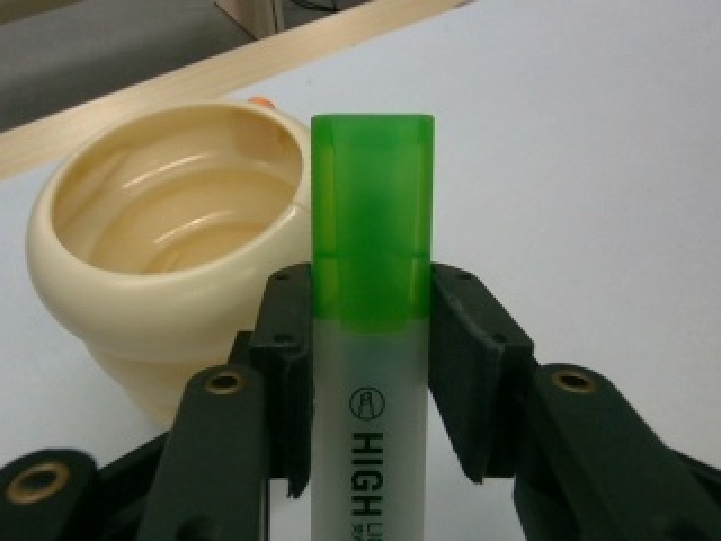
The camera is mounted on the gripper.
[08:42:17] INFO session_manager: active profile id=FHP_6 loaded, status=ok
**distance from camera to the green-capped highlighter located at (372, 294)?**
3.6 inches.

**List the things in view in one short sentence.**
There is a highlighter with a green cap, a cream-coloured cup, a black gripper and a pale tabletop with a wooden edge.

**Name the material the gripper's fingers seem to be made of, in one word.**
Plastic

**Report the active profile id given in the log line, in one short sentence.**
The active profile id is FHP_6.

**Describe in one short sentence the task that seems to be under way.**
A gripper is holding a marker near a round container, perhaps to put it inside.

